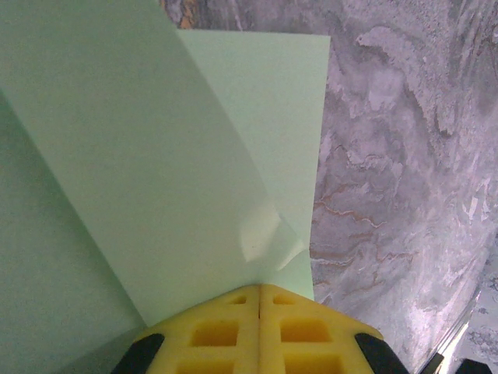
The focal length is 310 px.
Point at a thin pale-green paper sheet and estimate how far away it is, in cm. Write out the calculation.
Pixel: (177, 138)
Endpoints: (145, 321), (165, 17)
Apparent size = sqrt((165 - 145)**2 + (321 - 17)**2) = 305 px
Physical size ~ 6.2 cm
Depth = focal length * physical size / apparent size = 310 * 6.2 / 305 = 6.3 cm
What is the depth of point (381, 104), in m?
0.11
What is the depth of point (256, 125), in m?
0.07
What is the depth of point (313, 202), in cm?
10.0
